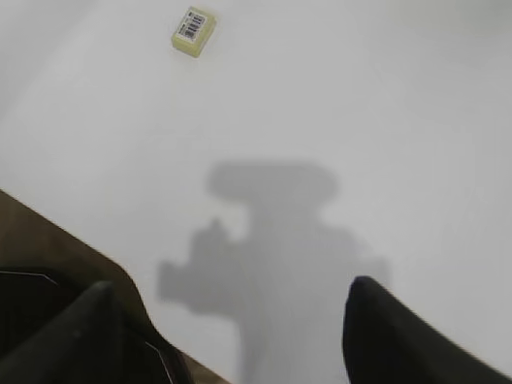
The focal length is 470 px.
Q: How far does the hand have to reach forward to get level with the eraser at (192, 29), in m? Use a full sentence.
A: The fingertips would come level with the eraser at (192, 29) after a forward move of 0.275 m.
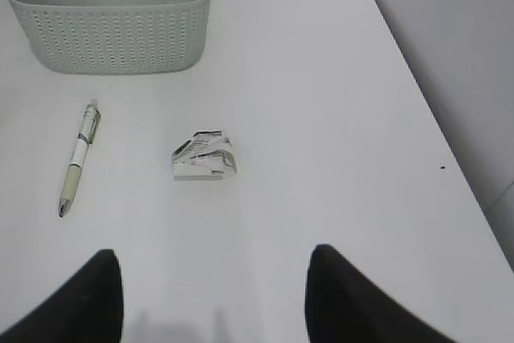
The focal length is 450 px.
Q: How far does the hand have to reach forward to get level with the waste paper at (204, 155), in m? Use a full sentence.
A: The fingertips would come level with the waste paper at (204, 155) after a forward move of 0.307 m.
